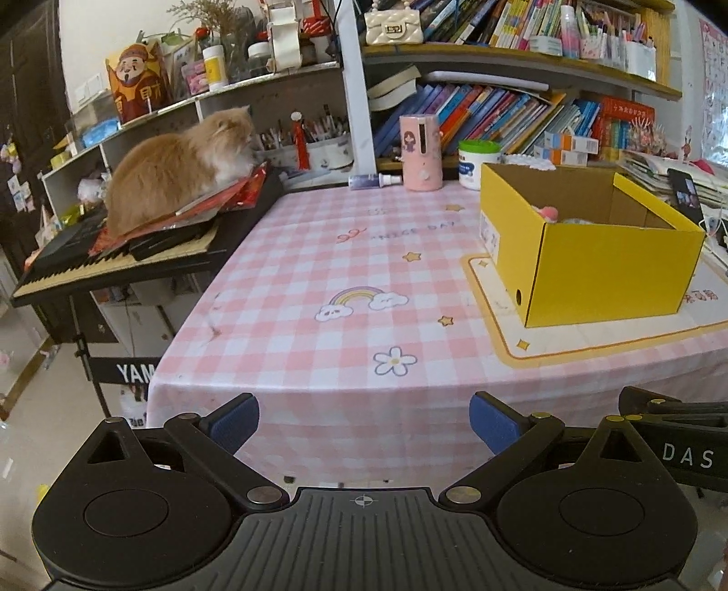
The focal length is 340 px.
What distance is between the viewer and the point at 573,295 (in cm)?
29.7

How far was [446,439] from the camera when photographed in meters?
0.312

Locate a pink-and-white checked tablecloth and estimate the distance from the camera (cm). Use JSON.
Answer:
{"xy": [345, 254], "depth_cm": 49.1}

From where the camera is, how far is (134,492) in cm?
5.2

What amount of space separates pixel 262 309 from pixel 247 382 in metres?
0.118

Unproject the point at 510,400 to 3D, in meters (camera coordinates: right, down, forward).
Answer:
(0.133, 0.079, 0.287)

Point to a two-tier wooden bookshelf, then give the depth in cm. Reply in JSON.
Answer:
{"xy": [524, 64], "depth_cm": 62.3}

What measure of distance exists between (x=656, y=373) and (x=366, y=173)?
0.693 metres

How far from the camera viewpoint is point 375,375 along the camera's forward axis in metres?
0.304

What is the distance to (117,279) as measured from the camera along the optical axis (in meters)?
0.588

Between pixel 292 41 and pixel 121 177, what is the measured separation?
0.465 m

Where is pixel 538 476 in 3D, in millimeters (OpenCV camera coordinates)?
(38, 35, 62)

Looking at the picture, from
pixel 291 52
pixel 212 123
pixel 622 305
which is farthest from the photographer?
pixel 212 123

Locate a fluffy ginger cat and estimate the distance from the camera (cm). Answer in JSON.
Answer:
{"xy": [178, 167], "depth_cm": 60.3}

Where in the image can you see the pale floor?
[27, 409]

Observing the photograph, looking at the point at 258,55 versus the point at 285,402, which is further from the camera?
the point at 258,55

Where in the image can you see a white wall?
(91, 41)

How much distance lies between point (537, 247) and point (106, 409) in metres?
1.455

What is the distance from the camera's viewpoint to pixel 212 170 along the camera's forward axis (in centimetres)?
65.0

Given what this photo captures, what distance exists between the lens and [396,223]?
562mm

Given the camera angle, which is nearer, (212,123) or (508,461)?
(508,461)

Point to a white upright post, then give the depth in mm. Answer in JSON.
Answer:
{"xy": [352, 86], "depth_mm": 619}

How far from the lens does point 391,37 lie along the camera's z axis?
0.548 m
